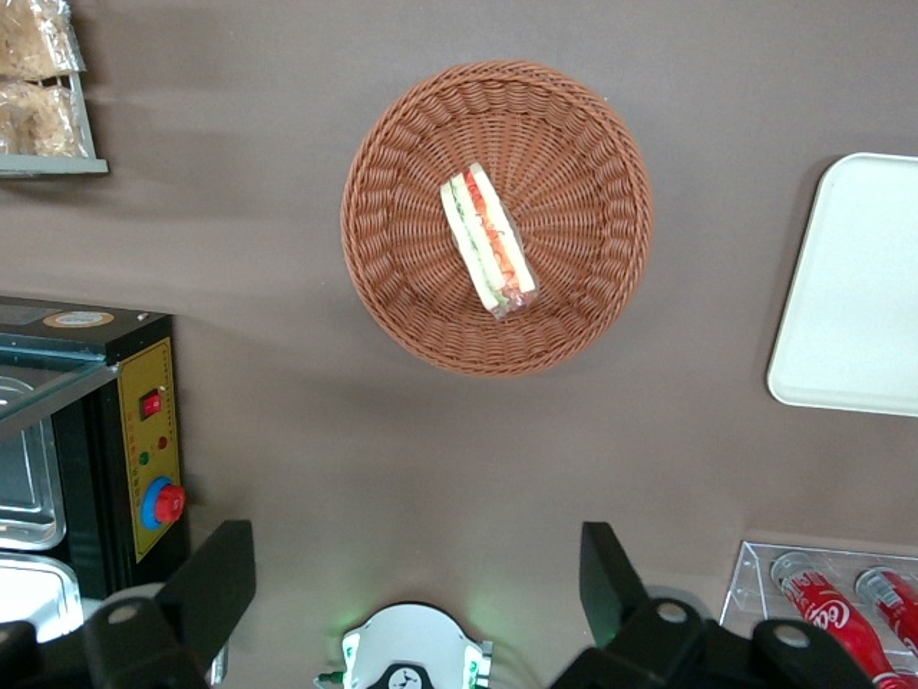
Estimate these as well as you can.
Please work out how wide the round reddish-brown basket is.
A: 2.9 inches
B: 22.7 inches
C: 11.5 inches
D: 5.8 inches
C
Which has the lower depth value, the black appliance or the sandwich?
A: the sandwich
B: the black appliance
A
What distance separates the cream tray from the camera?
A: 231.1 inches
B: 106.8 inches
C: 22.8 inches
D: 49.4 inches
C
